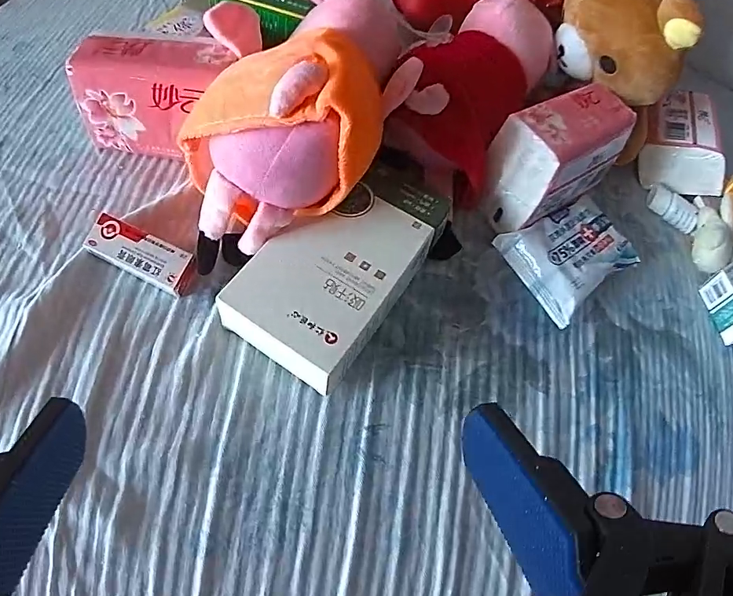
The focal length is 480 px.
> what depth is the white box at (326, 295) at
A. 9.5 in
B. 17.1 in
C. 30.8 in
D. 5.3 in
A
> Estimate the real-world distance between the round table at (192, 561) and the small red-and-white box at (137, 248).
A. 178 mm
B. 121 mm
A
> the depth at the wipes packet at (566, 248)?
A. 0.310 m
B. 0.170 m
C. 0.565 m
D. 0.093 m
A
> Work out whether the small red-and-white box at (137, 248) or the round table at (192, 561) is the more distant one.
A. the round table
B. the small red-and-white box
B
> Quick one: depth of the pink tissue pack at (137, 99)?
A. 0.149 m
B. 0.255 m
B
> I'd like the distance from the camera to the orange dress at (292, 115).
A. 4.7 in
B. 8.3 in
B
